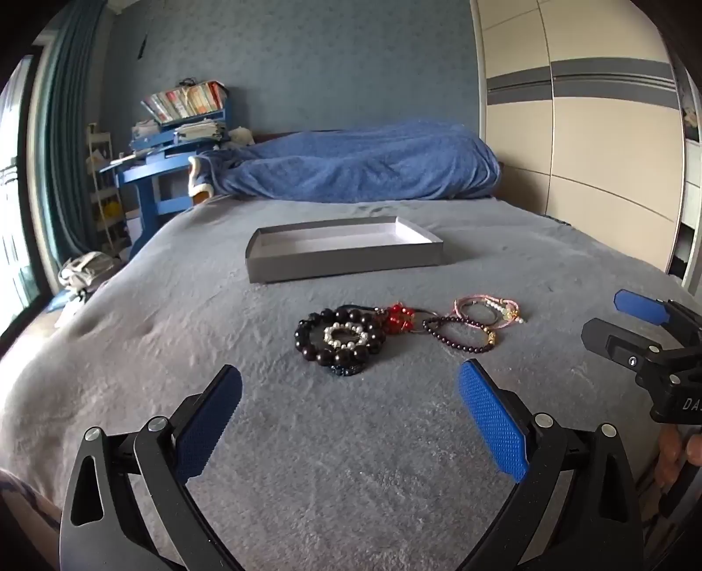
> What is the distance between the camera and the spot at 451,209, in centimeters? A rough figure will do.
Its depth is about 85 cm.
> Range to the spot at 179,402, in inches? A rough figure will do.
7 in.
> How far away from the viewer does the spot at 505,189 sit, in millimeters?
1661 mm.
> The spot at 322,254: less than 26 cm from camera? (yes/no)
No.
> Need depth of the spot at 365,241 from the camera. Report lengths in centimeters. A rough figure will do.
51 cm, roughly.
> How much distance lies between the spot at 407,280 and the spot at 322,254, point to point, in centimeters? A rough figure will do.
Somewhere around 12 cm.
